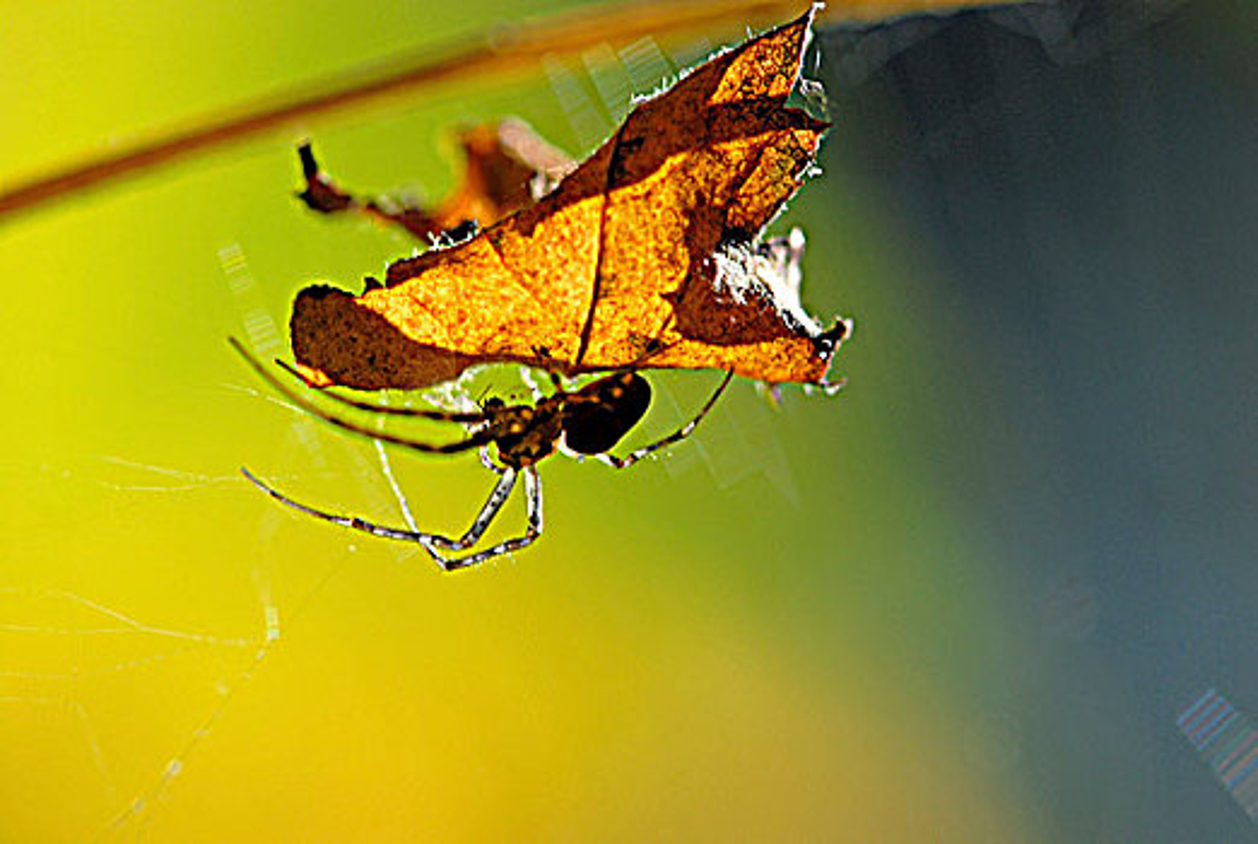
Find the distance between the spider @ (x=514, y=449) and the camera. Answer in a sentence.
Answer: It's 7.1 cm away.
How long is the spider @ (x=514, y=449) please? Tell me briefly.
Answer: Approximately 2.1 cm.
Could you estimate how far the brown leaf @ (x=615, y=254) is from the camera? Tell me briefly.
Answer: About 6.3 cm.
